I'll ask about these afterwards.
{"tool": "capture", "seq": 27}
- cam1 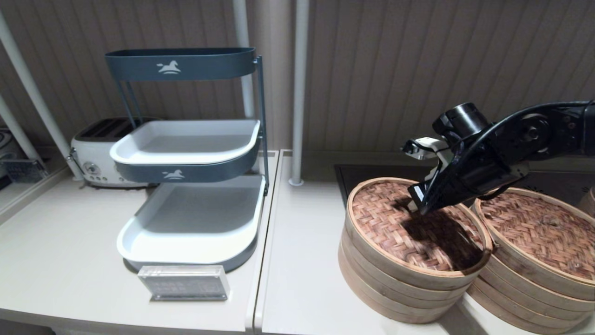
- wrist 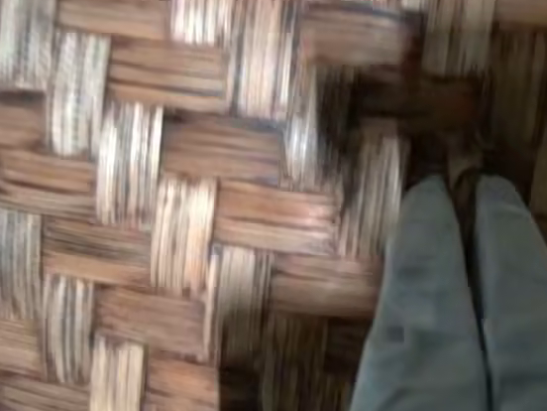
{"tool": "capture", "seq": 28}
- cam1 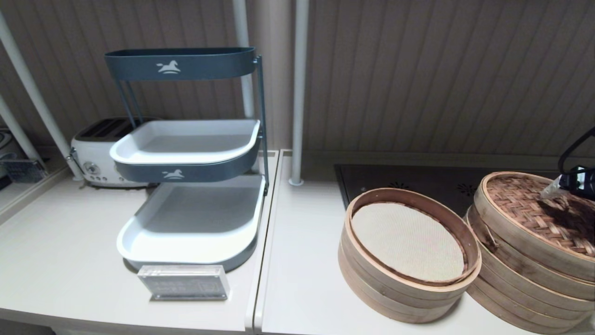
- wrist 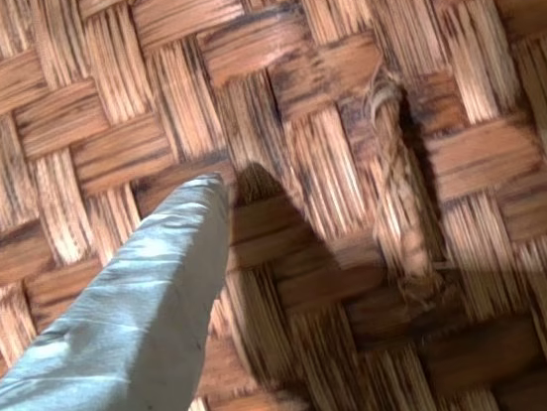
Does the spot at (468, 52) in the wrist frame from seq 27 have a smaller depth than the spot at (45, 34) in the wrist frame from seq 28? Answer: yes
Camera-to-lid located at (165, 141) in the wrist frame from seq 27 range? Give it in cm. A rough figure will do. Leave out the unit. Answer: 16
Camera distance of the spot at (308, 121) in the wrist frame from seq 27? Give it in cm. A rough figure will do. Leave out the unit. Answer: 15
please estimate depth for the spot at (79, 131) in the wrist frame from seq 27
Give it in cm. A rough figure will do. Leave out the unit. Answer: 16
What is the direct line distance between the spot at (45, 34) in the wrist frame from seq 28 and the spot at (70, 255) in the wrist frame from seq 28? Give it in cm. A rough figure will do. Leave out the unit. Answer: 5
